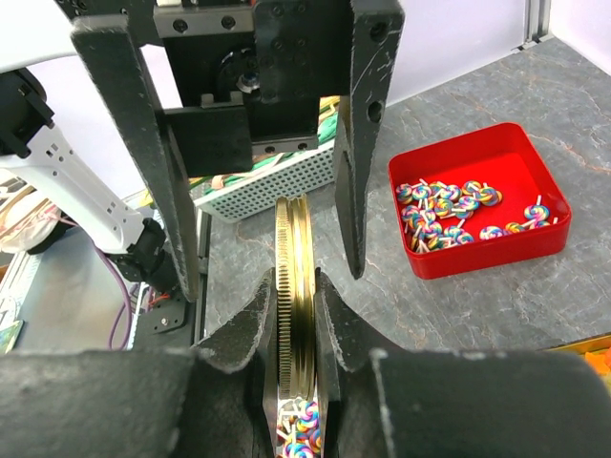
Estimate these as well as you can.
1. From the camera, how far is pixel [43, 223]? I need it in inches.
33.2 inches
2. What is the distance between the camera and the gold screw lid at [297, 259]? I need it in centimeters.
13.3 centimeters
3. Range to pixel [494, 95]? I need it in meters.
0.630 meters
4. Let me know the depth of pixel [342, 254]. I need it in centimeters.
56.4 centimeters
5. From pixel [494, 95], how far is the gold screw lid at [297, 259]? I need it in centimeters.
64.1 centimeters
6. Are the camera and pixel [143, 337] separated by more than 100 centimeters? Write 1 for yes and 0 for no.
0
